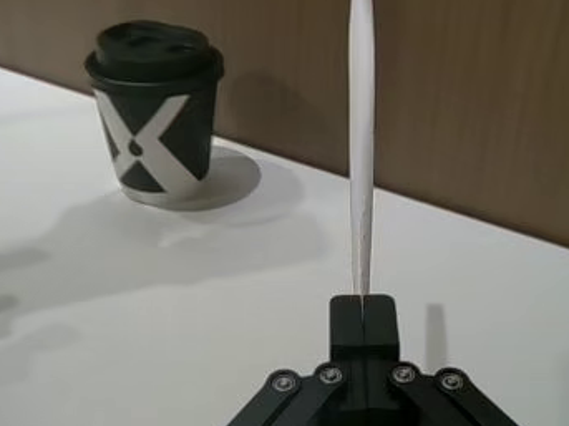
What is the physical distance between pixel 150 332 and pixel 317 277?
0.338 feet

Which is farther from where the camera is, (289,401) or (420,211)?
(420,211)

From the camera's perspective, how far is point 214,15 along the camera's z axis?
49.2cm

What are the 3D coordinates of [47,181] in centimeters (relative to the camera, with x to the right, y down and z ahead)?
(-17.0, -2.3, 47.9)

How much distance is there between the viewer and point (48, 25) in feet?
1.960

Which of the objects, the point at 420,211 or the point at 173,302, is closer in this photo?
the point at 173,302

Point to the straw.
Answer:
[362,138]

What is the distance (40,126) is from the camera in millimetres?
553

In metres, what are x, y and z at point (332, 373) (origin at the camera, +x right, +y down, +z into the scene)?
(0.011, 0.036, 0.149)

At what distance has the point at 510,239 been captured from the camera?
0.435m

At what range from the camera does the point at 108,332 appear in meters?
0.353

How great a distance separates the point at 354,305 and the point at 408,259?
25.5cm

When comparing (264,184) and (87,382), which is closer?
(87,382)

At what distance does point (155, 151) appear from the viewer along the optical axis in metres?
0.427

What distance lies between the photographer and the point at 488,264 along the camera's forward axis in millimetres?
412

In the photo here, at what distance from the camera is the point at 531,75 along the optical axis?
386 mm

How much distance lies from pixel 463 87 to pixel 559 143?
2.74 inches

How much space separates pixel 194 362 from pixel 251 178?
0.612 ft
